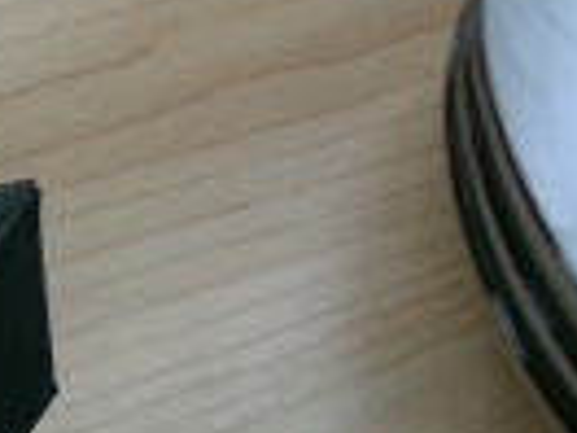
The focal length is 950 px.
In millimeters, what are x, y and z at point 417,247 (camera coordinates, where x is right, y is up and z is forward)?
(26, -6, 187)

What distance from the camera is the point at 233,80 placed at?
0.202 metres

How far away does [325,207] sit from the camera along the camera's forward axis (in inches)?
7.45

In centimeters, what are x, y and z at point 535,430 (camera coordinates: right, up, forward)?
(4.5, -3.9, 17.0)

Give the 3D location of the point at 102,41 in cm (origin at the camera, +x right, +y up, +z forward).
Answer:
(-3.9, 3.7, 20.3)

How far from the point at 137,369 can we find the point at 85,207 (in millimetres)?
34

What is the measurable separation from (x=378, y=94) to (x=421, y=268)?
0.043 meters

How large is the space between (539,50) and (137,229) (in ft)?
0.282

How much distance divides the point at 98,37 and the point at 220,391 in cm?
8.3

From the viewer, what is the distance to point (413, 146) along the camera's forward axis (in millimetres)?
201

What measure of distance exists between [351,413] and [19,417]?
0.084 metres

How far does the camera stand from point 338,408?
168mm

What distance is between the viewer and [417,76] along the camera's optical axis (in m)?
0.211

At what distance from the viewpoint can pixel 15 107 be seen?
0.191m

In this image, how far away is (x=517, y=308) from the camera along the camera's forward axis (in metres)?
0.139

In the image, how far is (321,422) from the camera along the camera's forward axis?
16.6cm

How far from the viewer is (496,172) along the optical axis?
14.2cm
